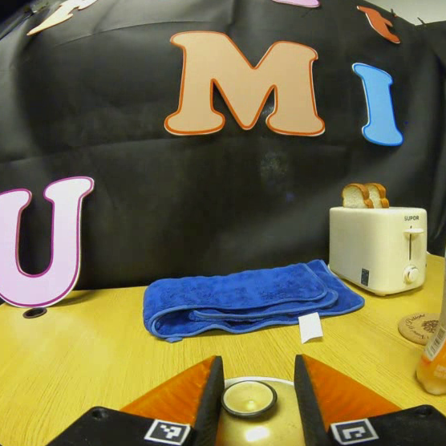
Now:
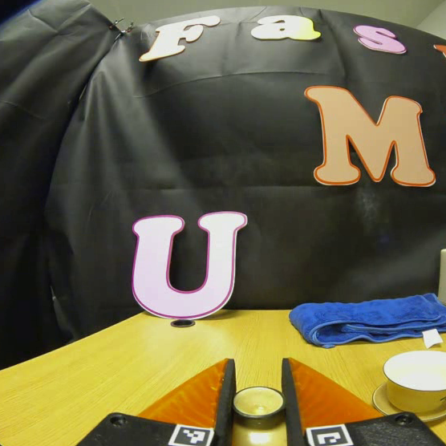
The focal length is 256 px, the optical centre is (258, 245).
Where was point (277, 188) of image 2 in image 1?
[125, 145]
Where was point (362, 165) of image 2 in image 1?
[228, 111]
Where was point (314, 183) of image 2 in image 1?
[166, 134]
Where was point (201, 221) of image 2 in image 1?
[47, 191]
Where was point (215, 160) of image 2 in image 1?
[63, 121]
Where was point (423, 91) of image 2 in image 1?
[325, 41]
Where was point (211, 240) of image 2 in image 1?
[55, 211]
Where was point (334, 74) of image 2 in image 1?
[218, 21]
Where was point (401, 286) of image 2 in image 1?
[285, 252]
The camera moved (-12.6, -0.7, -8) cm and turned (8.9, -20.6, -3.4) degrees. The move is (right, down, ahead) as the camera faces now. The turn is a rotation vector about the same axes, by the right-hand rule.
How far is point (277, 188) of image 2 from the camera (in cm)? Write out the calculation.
In image 1: (125, 145)
Lens distortion: too large to triangulate
Depth ≈ 60.0 cm
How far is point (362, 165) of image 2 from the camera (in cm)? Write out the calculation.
In image 1: (228, 111)
Lens distortion: too large to triangulate
Depth ≈ 56.4 cm
